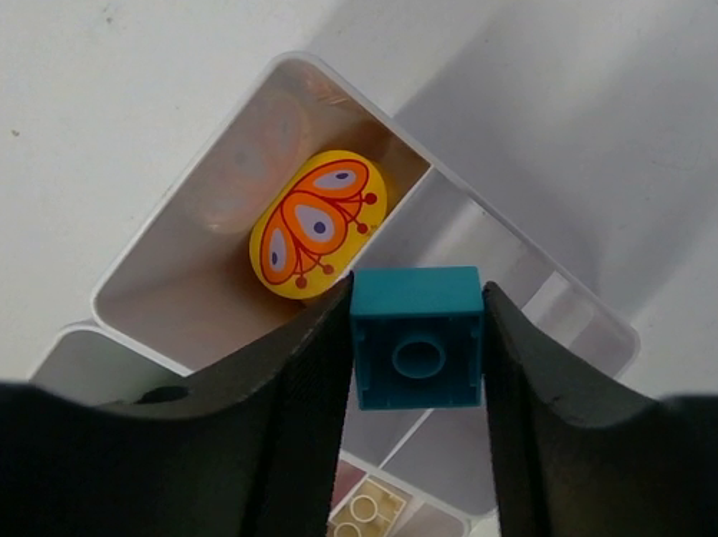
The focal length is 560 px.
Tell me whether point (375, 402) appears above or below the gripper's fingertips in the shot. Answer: Below.
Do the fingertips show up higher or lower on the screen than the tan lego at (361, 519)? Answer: Higher.
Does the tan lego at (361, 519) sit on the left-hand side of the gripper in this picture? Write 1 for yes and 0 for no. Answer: 1
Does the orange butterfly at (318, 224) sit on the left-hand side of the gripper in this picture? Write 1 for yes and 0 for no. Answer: 1
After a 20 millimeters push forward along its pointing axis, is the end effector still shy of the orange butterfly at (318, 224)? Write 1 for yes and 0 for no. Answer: 1
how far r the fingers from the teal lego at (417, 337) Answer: 2.0 centimeters.
